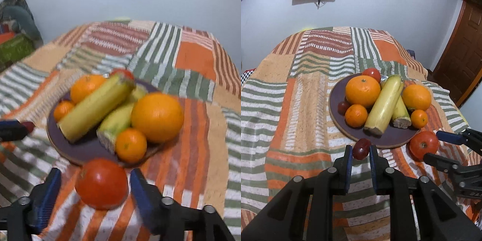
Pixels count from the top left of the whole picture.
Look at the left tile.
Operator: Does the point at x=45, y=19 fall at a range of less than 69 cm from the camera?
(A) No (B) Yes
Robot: (A)
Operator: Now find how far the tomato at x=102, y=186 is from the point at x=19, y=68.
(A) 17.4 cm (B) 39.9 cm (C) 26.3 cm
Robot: (B)
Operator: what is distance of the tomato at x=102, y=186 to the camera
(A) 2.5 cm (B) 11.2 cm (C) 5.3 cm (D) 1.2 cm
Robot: (B)
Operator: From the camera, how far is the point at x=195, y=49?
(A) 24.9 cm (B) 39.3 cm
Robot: (B)
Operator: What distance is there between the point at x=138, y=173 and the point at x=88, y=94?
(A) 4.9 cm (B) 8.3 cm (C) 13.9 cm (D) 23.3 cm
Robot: (C)
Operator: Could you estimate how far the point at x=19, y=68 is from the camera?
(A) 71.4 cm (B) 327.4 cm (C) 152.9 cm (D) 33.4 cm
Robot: (D)
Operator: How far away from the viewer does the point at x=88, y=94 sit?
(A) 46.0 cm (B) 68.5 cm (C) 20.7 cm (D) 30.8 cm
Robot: (C)
